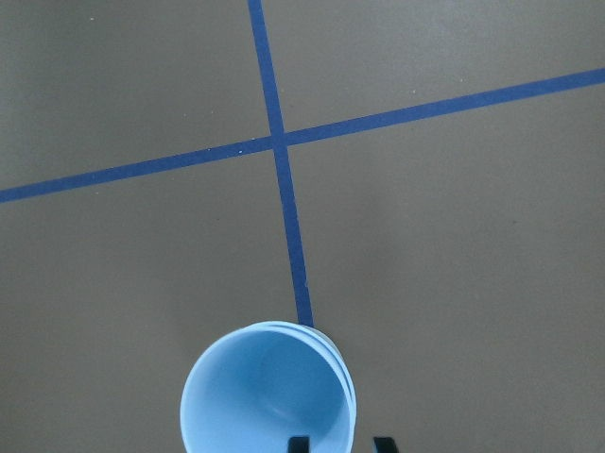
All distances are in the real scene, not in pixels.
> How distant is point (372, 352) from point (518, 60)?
roughly 21.9 cm
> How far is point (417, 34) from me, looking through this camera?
roughly 30.5 cm
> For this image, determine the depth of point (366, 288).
roughly 28.9 cm
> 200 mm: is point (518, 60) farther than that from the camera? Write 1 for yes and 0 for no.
1
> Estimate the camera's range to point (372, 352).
roughly 28.4 cm
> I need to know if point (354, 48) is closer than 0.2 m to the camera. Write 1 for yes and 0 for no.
0
